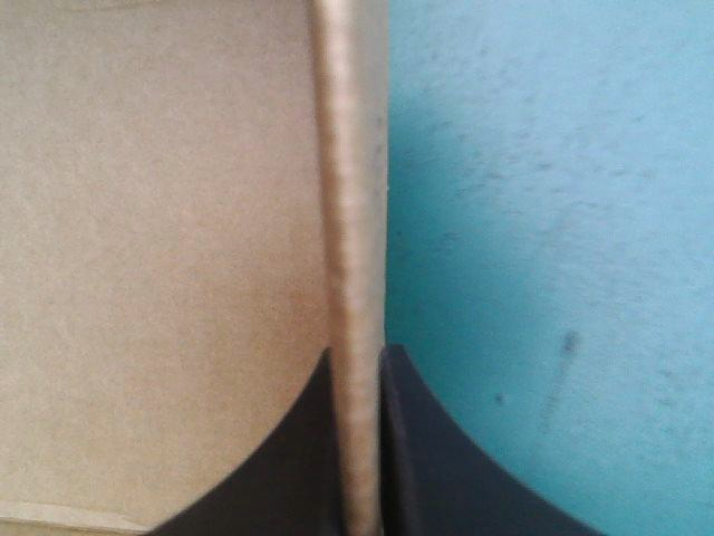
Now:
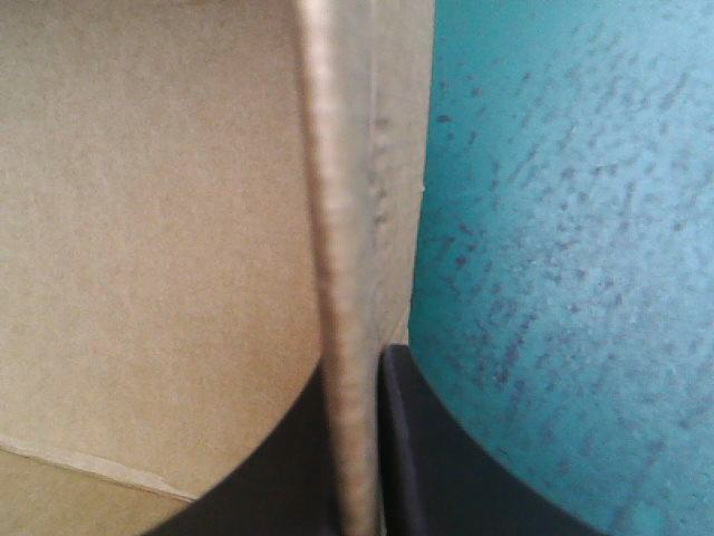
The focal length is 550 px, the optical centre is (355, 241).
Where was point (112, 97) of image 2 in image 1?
out of view
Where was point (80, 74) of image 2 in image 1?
out of view
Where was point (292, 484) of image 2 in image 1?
on the gripper
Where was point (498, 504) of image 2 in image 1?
on the gripper
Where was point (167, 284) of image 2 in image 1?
out of view
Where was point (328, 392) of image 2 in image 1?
on the gripper
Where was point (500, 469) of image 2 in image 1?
on the gripper
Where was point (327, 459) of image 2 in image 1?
on the gripper
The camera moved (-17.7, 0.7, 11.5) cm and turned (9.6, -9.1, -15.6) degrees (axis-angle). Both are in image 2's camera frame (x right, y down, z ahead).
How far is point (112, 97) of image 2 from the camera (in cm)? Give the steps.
Same point in image 1: out of view, so can't triangulate
Estimated depth ≈ 17.6 cm
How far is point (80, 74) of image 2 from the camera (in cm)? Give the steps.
Same point in image 1: out of view, so can't triangulate
Estimated depth ≈ 17.7 cm
